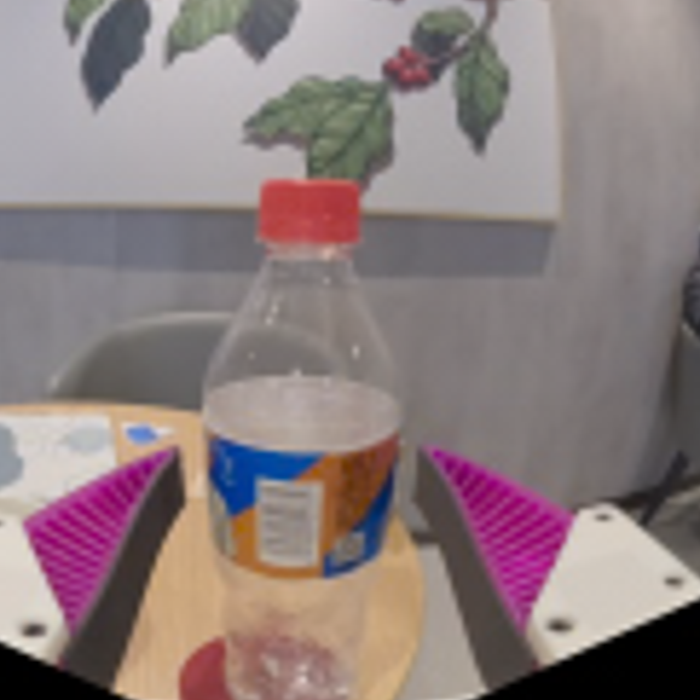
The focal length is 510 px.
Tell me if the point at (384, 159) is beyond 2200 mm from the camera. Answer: no
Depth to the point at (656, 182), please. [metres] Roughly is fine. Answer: About 1.37 m.
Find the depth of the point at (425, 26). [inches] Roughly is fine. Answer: Estimated at 45 in.
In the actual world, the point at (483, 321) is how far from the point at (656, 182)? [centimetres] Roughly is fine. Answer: About 77 cm apart.
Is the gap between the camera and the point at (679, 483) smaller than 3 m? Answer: yes
